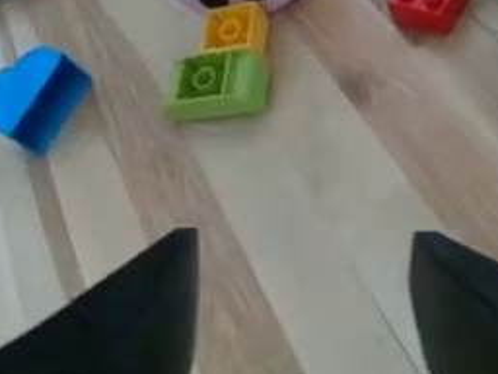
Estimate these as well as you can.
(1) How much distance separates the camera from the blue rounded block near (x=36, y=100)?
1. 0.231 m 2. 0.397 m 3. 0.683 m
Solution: 2
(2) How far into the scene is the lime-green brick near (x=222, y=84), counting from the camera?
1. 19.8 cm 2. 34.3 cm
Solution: 2
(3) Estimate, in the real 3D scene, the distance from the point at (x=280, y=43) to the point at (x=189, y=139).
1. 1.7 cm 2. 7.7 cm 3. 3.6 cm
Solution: 2
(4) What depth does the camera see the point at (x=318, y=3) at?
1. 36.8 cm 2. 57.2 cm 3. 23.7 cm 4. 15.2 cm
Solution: 1
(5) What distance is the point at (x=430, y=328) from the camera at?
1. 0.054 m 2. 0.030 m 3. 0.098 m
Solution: 3
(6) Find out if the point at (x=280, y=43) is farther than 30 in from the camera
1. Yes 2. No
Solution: 2
